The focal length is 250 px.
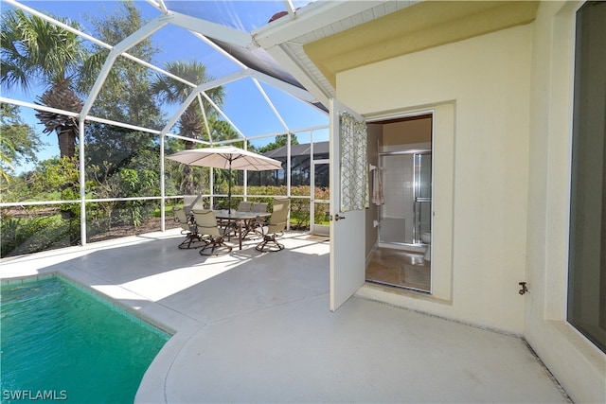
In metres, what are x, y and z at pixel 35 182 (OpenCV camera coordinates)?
(-6.05, -0.45, 5.64)

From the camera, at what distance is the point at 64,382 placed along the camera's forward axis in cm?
209

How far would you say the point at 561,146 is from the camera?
6.43 ft

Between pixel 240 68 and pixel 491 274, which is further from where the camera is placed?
pixel 240 68

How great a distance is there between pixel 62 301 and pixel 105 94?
18.5 ft

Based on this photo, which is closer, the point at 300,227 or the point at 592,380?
the point at 592,380

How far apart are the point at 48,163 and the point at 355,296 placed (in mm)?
7634

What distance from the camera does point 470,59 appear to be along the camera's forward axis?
265 centimetres

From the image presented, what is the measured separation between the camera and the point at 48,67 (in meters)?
5.70

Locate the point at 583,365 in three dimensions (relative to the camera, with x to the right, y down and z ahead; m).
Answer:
(1.79, 1.05, 1.59)

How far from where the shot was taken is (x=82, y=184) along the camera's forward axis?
6176 mm

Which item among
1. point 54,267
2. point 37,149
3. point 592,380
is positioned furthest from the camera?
point 37,149

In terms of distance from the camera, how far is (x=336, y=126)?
107 inches

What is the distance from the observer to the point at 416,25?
250 centimetres

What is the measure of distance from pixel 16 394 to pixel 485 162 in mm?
4651

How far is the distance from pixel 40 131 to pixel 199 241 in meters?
4.52

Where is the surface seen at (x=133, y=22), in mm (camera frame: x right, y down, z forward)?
(-3734, -3975, 5512)

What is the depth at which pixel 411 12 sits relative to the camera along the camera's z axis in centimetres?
236

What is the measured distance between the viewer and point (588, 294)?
5.75 ft

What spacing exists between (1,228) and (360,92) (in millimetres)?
7661

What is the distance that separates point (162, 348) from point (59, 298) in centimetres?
254

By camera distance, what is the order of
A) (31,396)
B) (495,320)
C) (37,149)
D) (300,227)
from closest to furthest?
(31,396), (495,320), (37,149), (300,227)

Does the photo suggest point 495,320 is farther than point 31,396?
Yes
